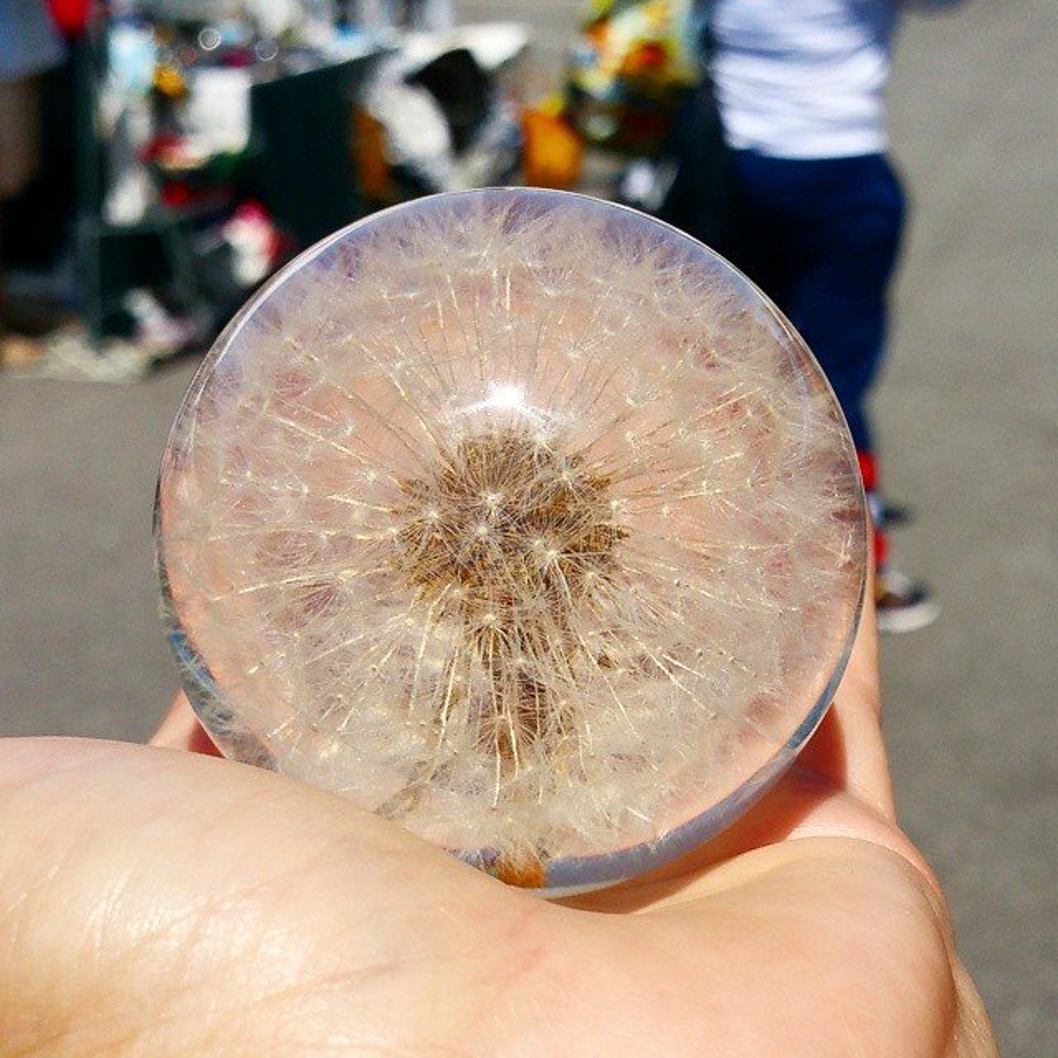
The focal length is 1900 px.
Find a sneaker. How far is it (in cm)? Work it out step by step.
Location: (903, 602)
Opposite edges: (876, 579), (931, 624)
Size in the image = √((931 - 876)² + (624 - 579)²) = 71 px
Physical size ≈ 13.3 cm
Distance = focal length · physical size / size in the image = 1900 · 13.3 / 71 = 355.9 cm
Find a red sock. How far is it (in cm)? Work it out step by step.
Location: (873, 503)
Opposite edges: (867, 452), (881, 567)
Size in the image = √((881 - 867)² + (567 - 452)²) = 116 px
Physical size ≈ 19.9 cm
Distance = focal length · physical size / size in the image = 1900 · 19.9 / 116 = 325.9 cm
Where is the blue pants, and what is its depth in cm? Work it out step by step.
Location: (824, 257)
Opposite edges: (794, 161), (870, 448)
Size in the image = √((870 - 794)² + (448 - 161)²) = 297 px
Physical size ≈ 50.7 cm
Distance = focal length · physical size / size in the image = 1900 · 50.7 / 297 = 324.3 cm
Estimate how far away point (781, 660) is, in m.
1.938
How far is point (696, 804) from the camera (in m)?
1.937
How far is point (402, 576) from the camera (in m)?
1.910
